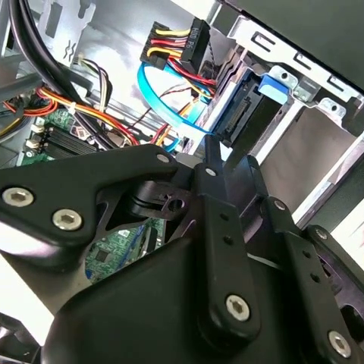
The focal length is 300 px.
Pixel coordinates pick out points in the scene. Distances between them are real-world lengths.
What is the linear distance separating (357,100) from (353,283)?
0.11 metres

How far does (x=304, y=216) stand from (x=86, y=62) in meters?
0.23

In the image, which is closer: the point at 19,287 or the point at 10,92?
the point at 19,287

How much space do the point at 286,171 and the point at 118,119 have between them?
19.2 centimetres

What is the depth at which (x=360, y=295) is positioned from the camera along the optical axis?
0.09 m

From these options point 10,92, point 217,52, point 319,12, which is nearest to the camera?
point 319,12

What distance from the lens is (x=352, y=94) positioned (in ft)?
0.50

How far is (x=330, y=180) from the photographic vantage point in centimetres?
17.8

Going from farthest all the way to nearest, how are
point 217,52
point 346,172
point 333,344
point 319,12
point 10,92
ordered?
point 217,52, point 10,92, point 346,172, point 319,12, point 333,344

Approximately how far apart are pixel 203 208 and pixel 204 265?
0.075ft

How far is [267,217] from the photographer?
11.5 centimetres

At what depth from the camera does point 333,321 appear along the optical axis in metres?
0.07

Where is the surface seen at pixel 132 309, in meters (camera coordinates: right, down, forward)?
(-0.010, 0.026, 0.062)

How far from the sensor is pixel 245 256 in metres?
0.08

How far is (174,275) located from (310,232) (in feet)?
0.22

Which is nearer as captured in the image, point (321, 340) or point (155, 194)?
point (321, 340)

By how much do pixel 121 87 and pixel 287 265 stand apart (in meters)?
0.29

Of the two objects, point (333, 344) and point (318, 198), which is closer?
point (333, 344)

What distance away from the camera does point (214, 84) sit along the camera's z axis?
0.732ft

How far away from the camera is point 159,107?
172mm

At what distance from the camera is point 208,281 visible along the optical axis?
0.07 m

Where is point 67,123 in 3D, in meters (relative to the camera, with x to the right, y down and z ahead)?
(-0.124, -0.064, 0.336)

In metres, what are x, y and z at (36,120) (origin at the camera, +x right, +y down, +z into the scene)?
(-0.156, -0.067, 0.333)
